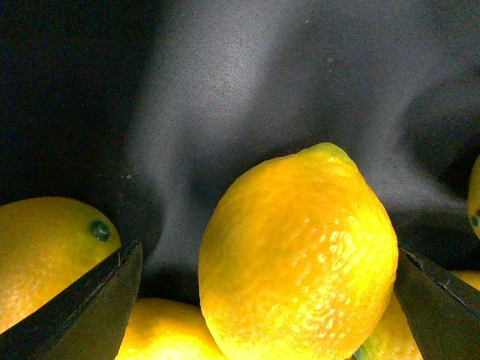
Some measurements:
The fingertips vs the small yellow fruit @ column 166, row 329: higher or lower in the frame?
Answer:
higher
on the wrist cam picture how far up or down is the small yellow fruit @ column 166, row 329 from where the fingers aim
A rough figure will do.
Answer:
2 inches down
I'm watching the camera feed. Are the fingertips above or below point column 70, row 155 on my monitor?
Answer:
below
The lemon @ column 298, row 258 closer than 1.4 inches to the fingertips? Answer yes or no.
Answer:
yes
